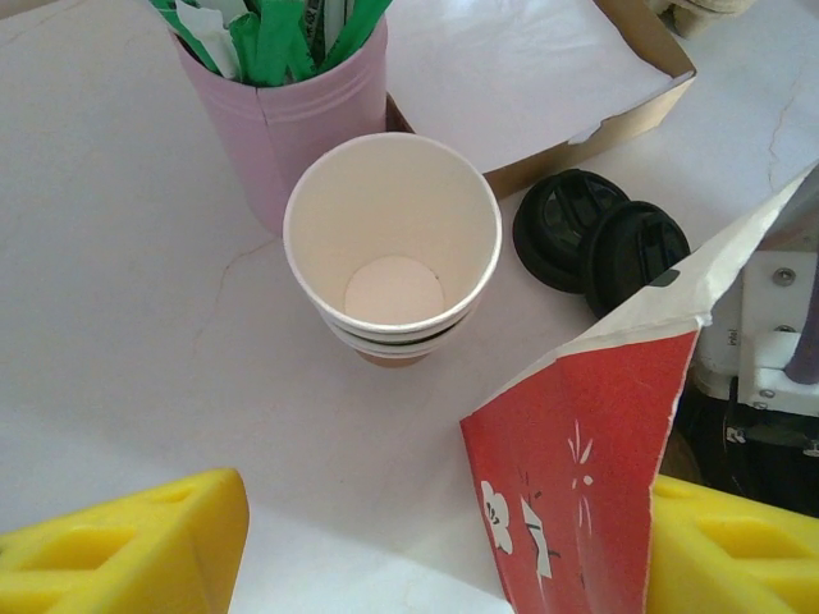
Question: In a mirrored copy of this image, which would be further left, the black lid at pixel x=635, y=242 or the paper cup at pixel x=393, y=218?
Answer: the black lid

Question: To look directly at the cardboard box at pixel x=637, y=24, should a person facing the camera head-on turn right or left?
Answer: left

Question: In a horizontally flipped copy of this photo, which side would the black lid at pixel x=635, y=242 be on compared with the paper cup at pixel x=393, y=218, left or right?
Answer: left

